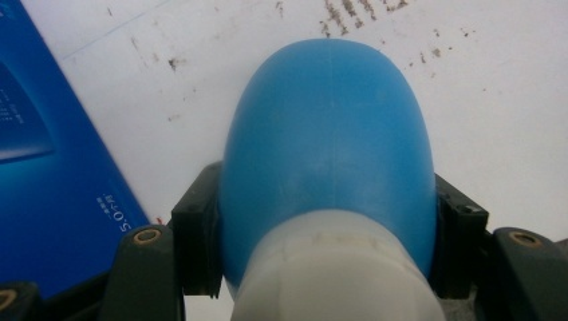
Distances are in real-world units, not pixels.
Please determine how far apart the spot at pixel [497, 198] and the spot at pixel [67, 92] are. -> Somewhere around 35.0 cm.
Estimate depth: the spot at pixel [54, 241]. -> Around 17.0 cm.
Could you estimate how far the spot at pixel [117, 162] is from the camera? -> 24.3 cm, roughly.
